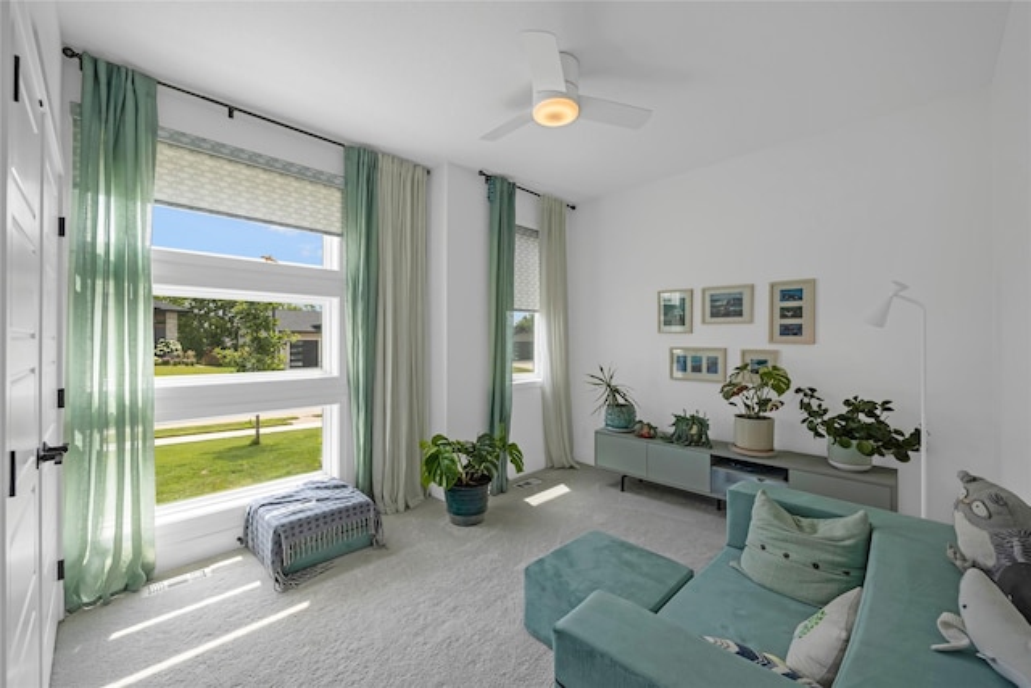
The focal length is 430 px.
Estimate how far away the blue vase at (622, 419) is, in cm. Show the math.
Endpoints: (604, 417), (636, 417)
Actual size ≈ 29.1 cm
Apparent size = 636 - 604 = 32 px
Distance from the camera = focal length · actual size / apparent size = 430 · 29.1 / 32 = 391.0 cm
